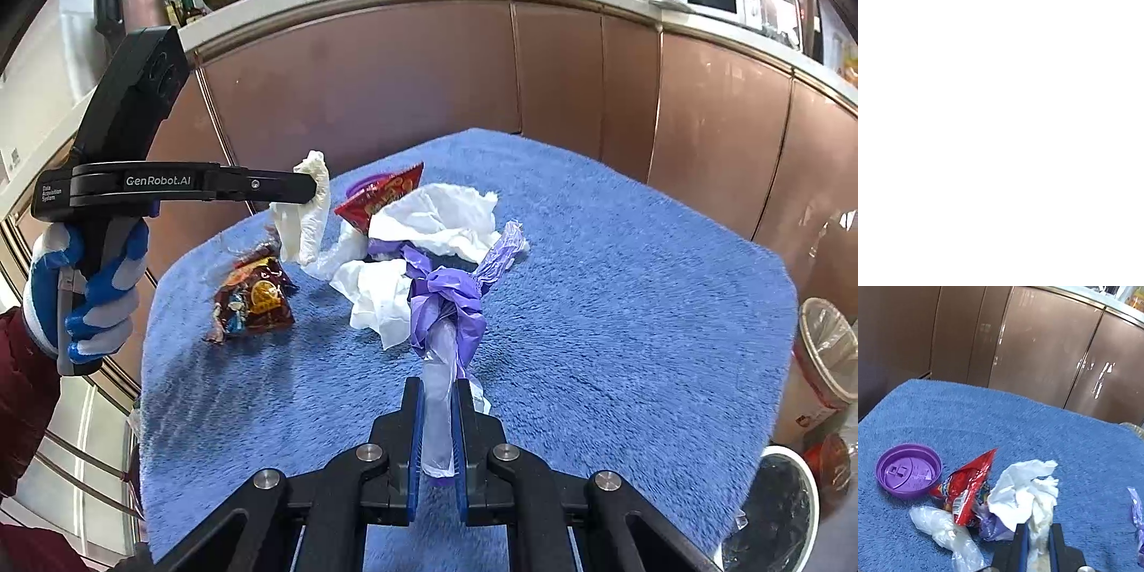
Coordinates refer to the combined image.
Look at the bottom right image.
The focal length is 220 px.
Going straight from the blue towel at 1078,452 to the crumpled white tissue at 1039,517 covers 0.286m.
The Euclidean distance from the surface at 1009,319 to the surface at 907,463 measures 0.989m.
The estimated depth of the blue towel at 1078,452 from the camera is 0.372m.
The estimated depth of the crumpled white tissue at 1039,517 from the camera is 0.110m.
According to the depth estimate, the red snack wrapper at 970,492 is 0.190m from the camera.
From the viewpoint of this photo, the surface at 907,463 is 0.282m away.
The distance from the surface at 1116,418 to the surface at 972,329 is 0.886m.
